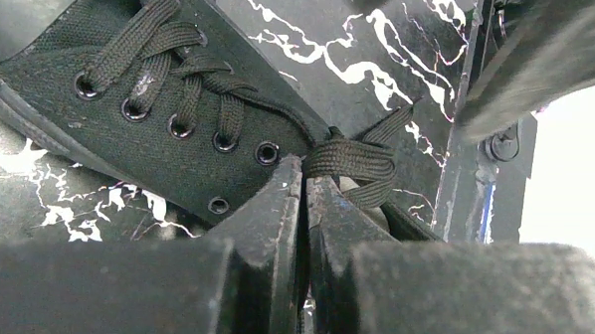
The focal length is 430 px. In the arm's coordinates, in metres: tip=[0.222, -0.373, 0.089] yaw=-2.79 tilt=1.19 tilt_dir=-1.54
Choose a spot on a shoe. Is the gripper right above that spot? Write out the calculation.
Shoe: at (96, 49)
Where the gripper would land: (208, 176)
Gap right in the image ≈ -0.065 m
Gap up in the image ≈ 0.035 m
Image right, in the arm's axes = (cos(yaw), sin(yaw)) = (cos(-2.79), sin(-2.79)) = (-0.939, -0.344)
Image up, in the arm's axes = (-sin(yaw), cos(yaw)) = (0.344, -0.939)
Move = gap right × image right + gap up × image up = -0.065 × (-0.939, -0.344) + 0.035 × (0.344, -0.939) = (0.073, -0.011) m
Goal = tip + move = (0.222, -0.373) + (0.073, -0.011) = (0.295, -0.384) m
Distance to move = √(0.073² + (-0.011)²) = 0.074 m
Lined up (within 0.02 m)? 0.074 ≥ 0.02, so no
